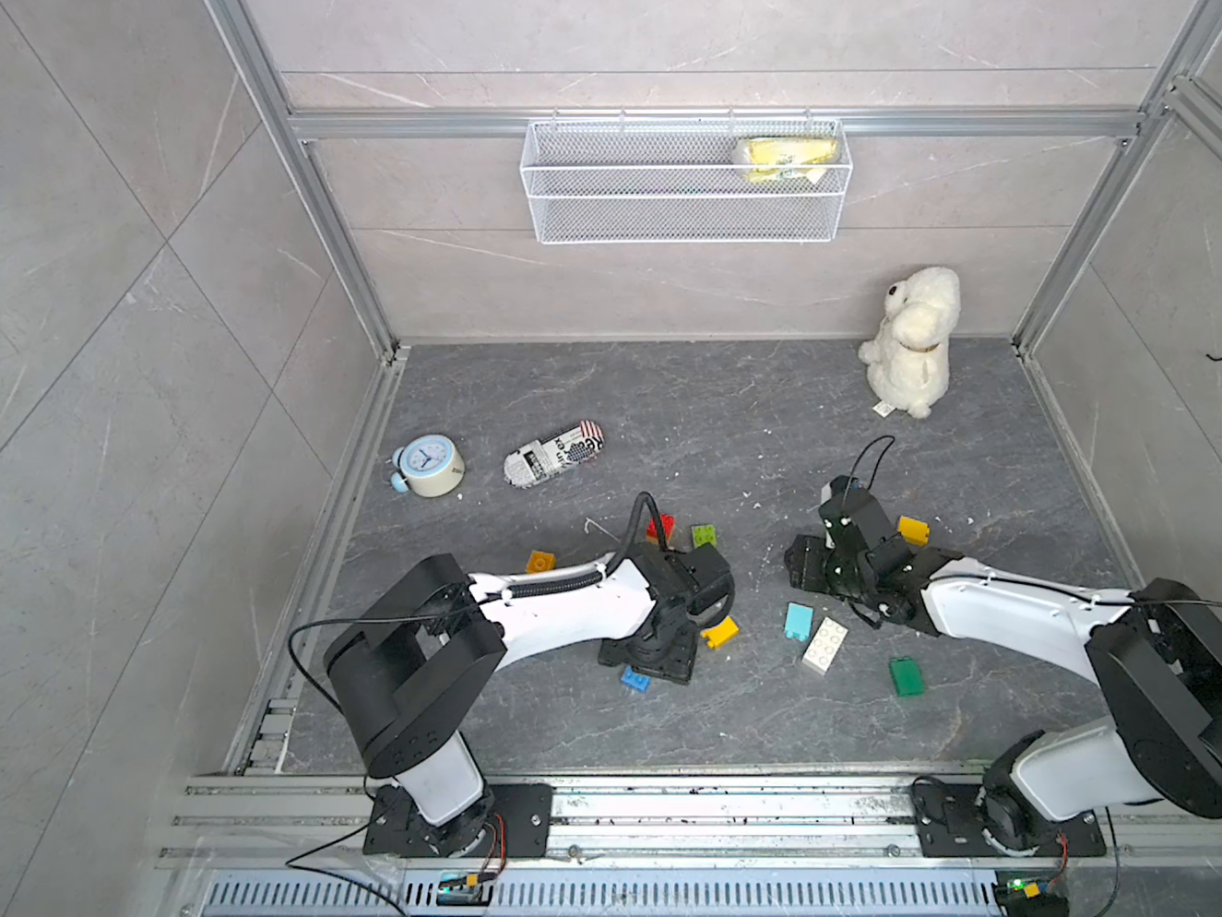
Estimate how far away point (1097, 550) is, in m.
0.968
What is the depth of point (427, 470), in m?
1.007
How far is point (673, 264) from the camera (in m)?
1.139
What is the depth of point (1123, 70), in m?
0.900
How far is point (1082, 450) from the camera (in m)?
1.134
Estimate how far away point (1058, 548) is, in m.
0.970
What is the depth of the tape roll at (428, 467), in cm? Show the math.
Edge pixels: (392, 467), (463, 467)
Physical size ≈ 10.3 cm
Apparent size = 463 − 392 = 71 px
Focal length ≈ 670 px
Depth = focal length × physical size / apparent size = 670 × 10.3 / 71 = 97.2 cm
